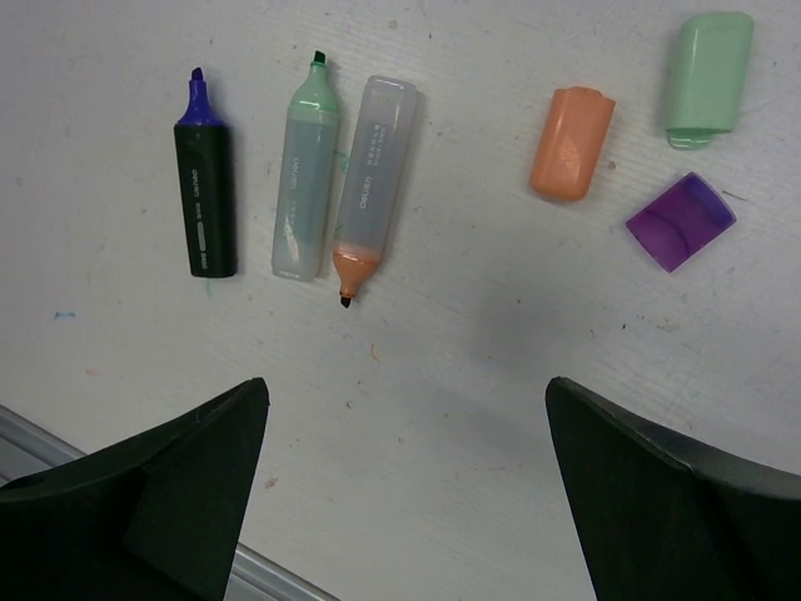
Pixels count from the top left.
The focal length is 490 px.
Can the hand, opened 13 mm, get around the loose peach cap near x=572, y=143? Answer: no
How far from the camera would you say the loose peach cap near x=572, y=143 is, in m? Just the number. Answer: 0.188
